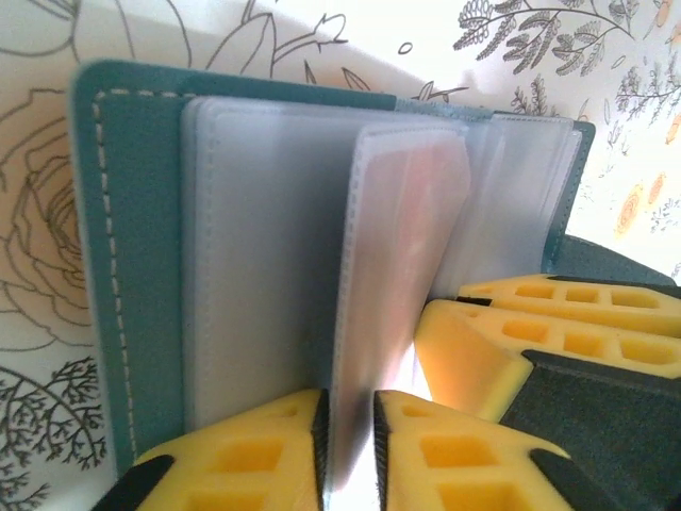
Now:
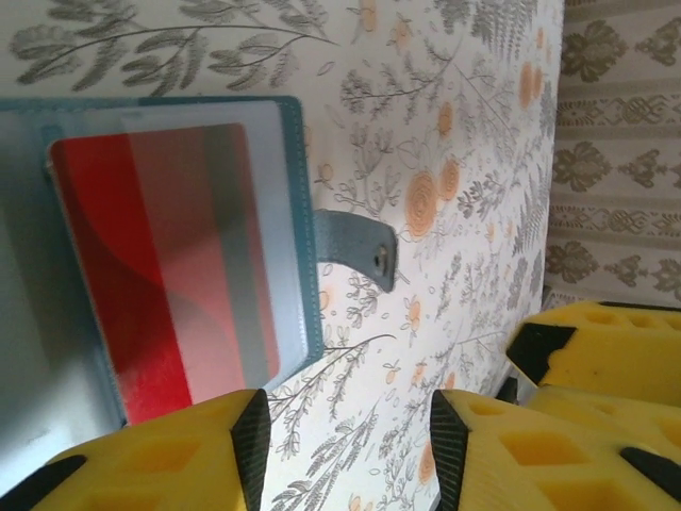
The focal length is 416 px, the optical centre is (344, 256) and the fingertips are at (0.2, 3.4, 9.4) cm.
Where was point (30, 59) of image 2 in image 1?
[464, 28]
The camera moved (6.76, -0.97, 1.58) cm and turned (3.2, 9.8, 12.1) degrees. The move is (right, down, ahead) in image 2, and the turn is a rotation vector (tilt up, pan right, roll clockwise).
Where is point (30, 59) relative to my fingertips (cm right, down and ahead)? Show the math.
Same point in image 1: (464, 28)
Lens distortion: small
With the camera's turn undone = (464, 28) rotated by (-3.2, -9.8, -12.1) degrees = (343, 51)
Disparity in x = 343 − 30 = 313 px
Pixels from centre = 343 − 344 = -1 px
Depth = (focal length × move right − pixels from centre × move ahead) / disparity = (416 × 6.76 − (-1) × 1.58) / 313 = (2812.16 − (-1.58)) / 313 = 2813.74 / 313 = 9.0 cm
Right of the camera = (x − centre x) × depth / focal length = (30 − 344) × 9.0 / 416 = -6.8 cm
Down from the camera = (y − centre y) × depth / focal length = (59 − 256) × 9.0 / 416 = -4.3 cm
Offset = (right, down, depth) − fingertips = (-6.8, -4.3, 9.0) − (0.2, 3.4, 9.4) = (-7.0, -7.7, -0.4) cm
Between the fingers? no
